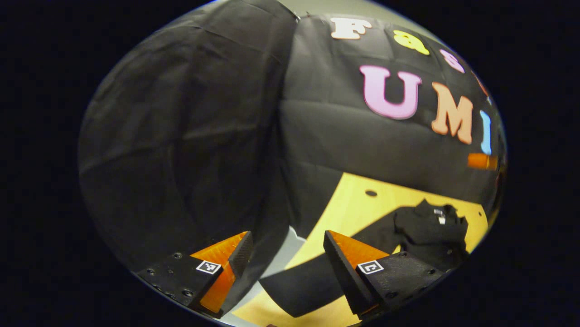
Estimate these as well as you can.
Between the spot at pixel [280, 189] and the spot at pixel [224, 179], the one lying at greater depth is the spot at pixel [280, 189].
Seen from the camera, the yellow table near [358, 204] lies at a depth of 382 mm.
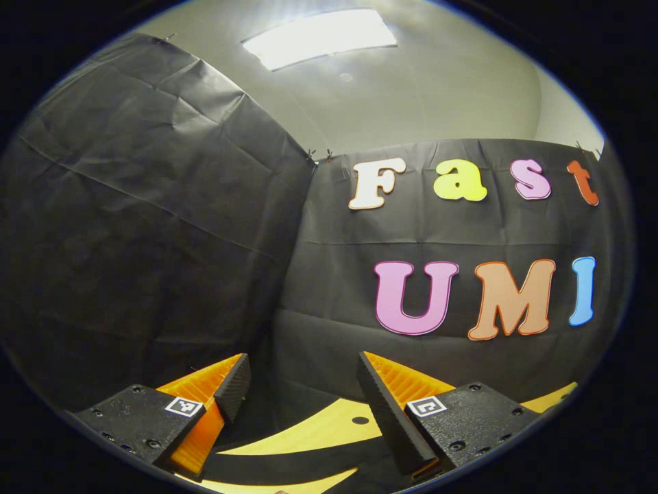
Between the spot at pixel [336, 382] and the spot at pixel [383, 221], the one lying at greater depth is the spot at pixel [383, 221].
Seen from the camera, the spot at pixel [181, 141] lies at a depth of 472 mm.
